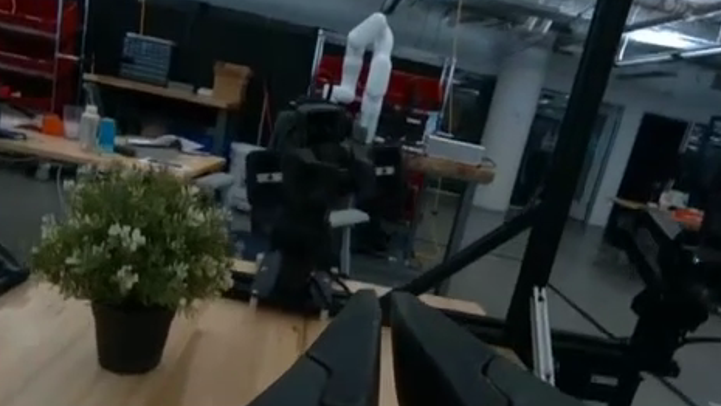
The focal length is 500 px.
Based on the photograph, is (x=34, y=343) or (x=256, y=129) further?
(x=256, y=129)

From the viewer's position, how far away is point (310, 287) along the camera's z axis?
79.7 centimetres

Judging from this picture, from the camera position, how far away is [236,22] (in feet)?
16.176

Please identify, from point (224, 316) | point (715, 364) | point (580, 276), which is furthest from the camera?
point (580, 276)

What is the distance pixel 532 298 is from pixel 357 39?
1971 millimetres

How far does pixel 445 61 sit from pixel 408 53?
39.3 cm

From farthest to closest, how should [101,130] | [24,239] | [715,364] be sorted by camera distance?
[715,364] → [24,239] → [101,130]

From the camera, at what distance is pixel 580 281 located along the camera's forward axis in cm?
509.1

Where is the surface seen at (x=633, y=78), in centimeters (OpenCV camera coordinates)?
(276.1, -125.9, 525.8)

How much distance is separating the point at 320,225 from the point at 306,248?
0.156 feet

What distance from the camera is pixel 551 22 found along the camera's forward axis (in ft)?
17.198

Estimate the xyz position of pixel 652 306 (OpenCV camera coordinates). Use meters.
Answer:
(0.472, 0.168, 0.821)

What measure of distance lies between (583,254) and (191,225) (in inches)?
225.10

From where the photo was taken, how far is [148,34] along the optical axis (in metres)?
4.837

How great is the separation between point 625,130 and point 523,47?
53.81 inches

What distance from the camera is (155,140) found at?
8.246 ft

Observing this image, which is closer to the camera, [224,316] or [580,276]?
[224,316]

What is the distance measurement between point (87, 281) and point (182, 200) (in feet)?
0.377

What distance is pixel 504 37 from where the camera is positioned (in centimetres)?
529.4

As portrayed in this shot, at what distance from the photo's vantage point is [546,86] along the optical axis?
17.353 ft

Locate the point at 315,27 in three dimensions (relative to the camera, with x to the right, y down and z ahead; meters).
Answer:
(-0.454, -1.740, 5.069)

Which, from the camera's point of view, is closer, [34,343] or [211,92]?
[34,343]

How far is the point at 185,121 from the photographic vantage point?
4844 millimetres
